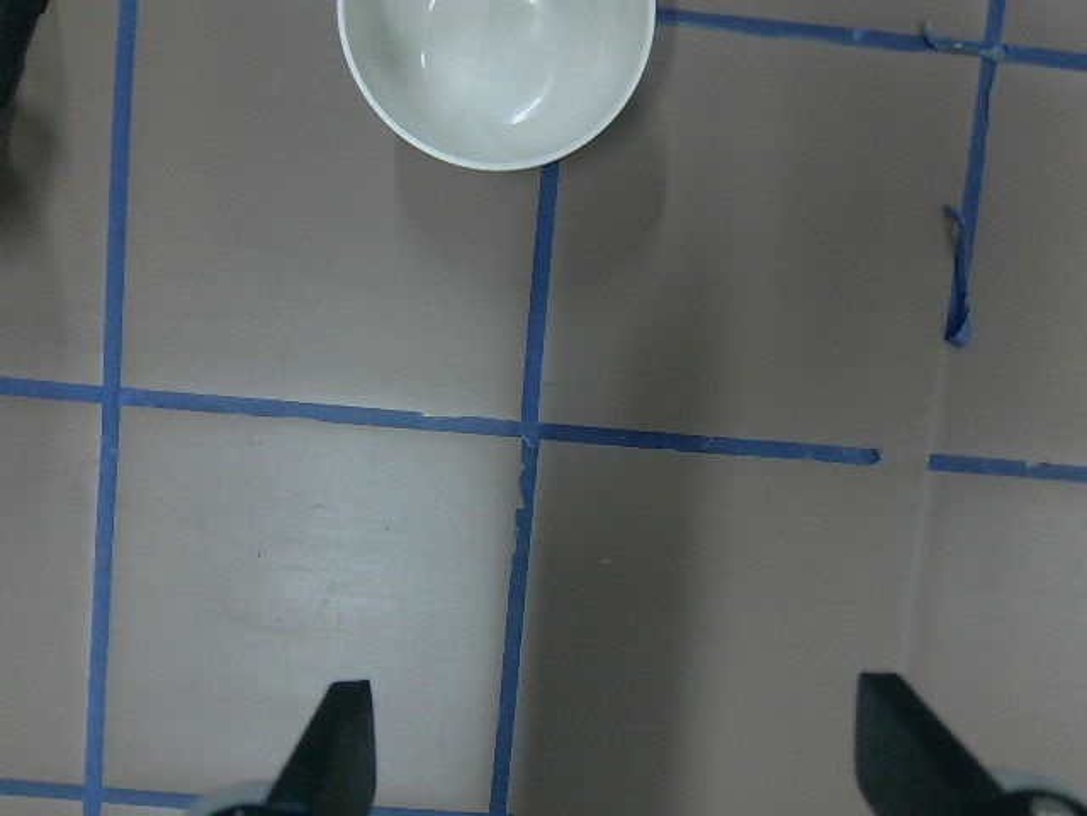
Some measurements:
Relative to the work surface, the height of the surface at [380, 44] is 0.041 meters.
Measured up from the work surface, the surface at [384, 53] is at 0.039 meters.
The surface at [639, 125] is 0.000 meters above the work surface.
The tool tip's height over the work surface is 0.305 meters.
